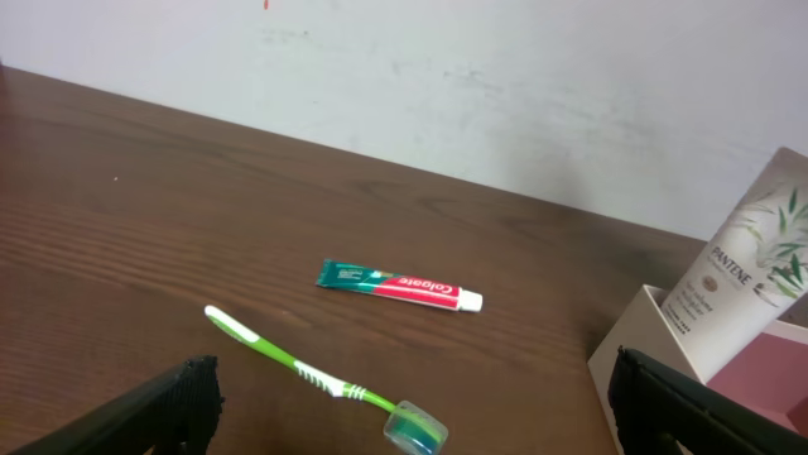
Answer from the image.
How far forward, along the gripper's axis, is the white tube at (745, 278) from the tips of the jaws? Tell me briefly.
Roughly 5.2 inches.
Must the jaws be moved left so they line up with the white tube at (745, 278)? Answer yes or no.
no
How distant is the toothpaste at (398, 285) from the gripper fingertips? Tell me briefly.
Something like 10.6 inches.
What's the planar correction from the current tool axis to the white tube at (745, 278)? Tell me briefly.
Shift 7.9 inches to the right and 2.3 inches down.
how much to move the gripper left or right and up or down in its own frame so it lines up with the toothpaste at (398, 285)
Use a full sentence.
It's 0.3 inches to the left and 5.2 inches down in the gripper's frame.
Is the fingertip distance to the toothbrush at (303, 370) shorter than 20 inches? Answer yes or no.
yes
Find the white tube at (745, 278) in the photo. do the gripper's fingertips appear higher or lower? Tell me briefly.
The gripper's fingertips are lower in the photo.
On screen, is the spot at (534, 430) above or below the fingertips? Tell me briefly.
In the photo, the spot at (534, 430) is below the fingertips.
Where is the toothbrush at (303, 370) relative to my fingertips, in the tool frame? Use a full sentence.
Move the gripper 2.7 inches to the left, 5.4 inches down and 5.3 inches forward.
